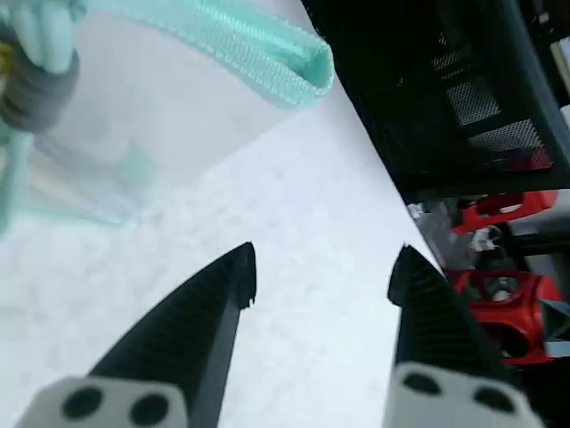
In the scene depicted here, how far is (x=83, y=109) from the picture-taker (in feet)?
1.02

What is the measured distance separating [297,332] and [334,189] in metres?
0.17

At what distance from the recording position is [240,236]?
370 millimetres

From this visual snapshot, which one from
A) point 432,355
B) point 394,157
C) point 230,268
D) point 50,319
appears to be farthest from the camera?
point 394,157

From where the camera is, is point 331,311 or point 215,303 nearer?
point 215,303

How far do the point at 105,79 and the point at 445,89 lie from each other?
1.305 ft

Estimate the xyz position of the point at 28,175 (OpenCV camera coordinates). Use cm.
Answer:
(-18.3, -2.7, 27.7)

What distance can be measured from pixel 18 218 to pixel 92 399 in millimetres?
243

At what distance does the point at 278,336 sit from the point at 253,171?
160 mm

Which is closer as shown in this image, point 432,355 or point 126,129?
point 432,355

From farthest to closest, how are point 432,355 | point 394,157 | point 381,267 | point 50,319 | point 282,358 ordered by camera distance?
point 394,157
point 381,267
point 282,358
point 50,319
point 432,355

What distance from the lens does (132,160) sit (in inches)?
12.79

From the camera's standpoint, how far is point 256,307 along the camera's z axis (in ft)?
1.19

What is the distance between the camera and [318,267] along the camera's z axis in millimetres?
419

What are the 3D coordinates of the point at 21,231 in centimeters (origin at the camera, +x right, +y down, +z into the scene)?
(-18.1, 1.1, 26.8)

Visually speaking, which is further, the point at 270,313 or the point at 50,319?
the point at 270,313

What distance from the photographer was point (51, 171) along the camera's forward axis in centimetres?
28.6

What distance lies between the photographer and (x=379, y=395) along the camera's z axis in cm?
42.3

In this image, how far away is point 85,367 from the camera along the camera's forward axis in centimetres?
27.1

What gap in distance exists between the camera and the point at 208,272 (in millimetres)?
122

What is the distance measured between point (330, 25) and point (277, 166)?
0.34m

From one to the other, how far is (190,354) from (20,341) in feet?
0.74

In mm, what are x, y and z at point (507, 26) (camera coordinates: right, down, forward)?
(218, -192, 412)
